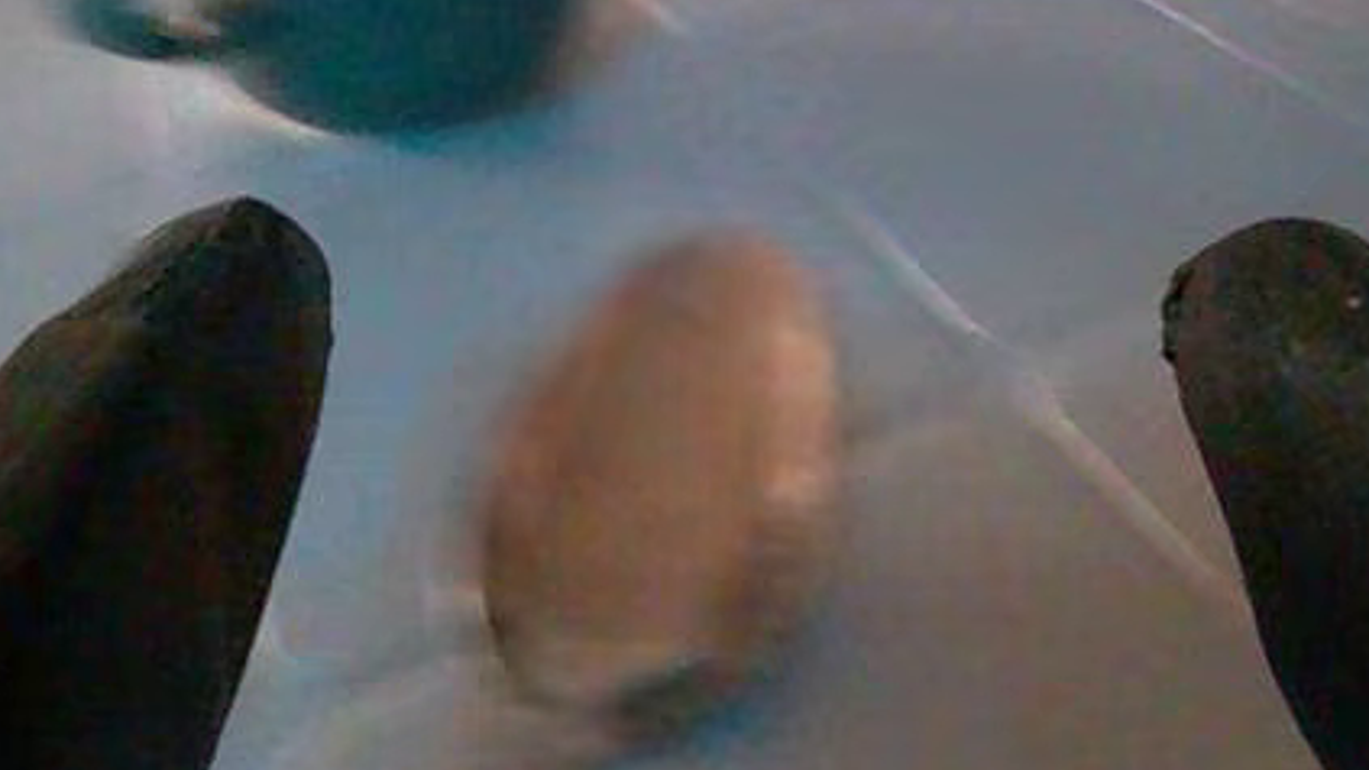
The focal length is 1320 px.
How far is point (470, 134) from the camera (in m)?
0.24
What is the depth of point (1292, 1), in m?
0.29
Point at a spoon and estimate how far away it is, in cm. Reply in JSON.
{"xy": [655, 532], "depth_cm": 15.0}
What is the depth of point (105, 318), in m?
0.08
